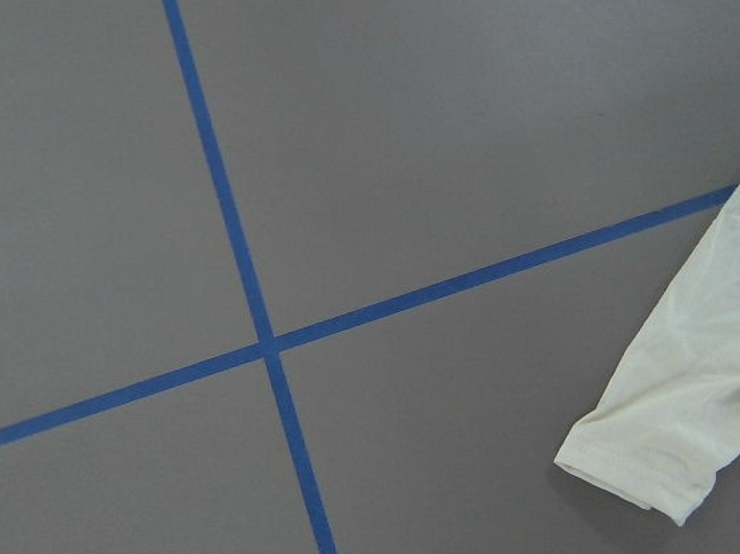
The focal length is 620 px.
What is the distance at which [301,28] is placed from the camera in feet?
1.45

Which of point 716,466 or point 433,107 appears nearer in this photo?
point 716,466

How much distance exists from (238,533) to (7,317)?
0.656ft

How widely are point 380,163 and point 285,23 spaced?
0.12 m

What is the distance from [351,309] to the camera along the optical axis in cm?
39.5

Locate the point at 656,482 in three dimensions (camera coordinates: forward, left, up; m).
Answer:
(0.344, -0.161, -0.116)

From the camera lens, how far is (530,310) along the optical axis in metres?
0.39

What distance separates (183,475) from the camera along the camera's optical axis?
372 mm

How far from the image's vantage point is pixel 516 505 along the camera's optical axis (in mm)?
365

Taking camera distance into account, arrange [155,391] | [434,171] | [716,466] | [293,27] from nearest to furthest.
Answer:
[716,466], [155,391], [434,171], [293,27]

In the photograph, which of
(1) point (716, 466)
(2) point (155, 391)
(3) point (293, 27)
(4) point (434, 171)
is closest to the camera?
(1) point (716, 466)

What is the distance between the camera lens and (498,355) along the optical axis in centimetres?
38.6

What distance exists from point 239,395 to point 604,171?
0.28 meters

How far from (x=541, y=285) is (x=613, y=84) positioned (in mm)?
153

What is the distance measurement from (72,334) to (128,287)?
0.146ft

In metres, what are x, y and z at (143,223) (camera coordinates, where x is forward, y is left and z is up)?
(0.410, 0.148, 0.035)

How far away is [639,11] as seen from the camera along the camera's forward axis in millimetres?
441

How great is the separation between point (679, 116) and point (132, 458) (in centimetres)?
41.9

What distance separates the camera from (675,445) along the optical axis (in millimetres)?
351

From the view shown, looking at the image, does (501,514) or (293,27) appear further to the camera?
(293,27)

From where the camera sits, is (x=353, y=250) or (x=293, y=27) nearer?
(x=353, y=250)

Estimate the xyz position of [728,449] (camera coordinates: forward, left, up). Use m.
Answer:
(0.349, -0.205, -0.099)

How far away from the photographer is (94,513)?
368mm
